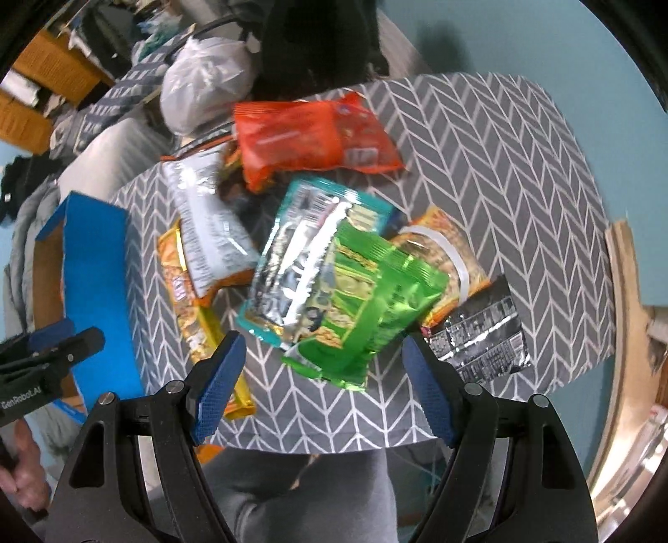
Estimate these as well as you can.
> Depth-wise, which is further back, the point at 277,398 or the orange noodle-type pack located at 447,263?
The point at 277,398.
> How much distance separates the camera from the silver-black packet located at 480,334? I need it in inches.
7.0 inches.
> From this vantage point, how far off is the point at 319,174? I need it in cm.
23.6 centimeters.
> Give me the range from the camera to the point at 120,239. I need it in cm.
29.0 centimeters.
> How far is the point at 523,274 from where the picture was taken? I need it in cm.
19.4 centimeters.
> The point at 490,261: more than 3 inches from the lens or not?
Yes.
